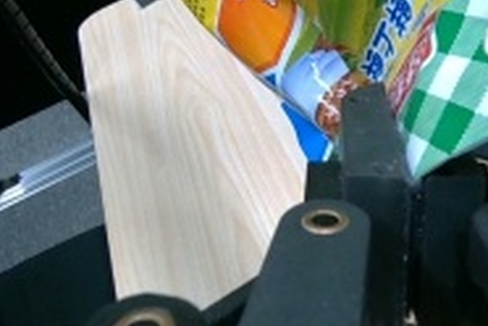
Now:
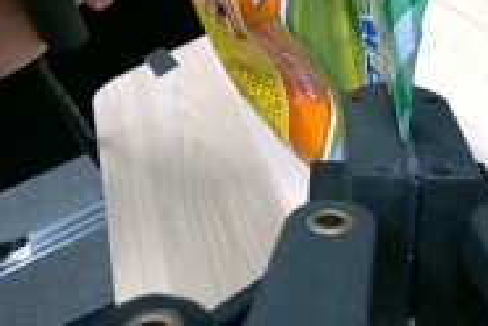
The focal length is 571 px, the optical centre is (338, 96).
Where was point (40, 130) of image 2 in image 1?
[28, 70]
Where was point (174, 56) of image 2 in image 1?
out of view
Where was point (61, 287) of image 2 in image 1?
[55, 223]
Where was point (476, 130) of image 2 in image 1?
hidden
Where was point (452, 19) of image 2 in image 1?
out of view
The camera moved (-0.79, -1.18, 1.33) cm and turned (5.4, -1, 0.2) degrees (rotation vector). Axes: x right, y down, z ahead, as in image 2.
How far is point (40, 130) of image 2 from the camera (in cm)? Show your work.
Same point in image 1: (28, 70)
Lens distortion: small
With the camera's turn undone = (28, 70) rotated by (-5.4, 1, -0.2) degrees = (41, 125)
Shift in y = 125 - 130 = -5 px, too small to triangulate
Estimated depth ~ 131.2 cm
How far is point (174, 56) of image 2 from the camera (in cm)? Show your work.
Same point in image 1: out of view, so can't triangulate
Estimated depth ~ 50.9 cm
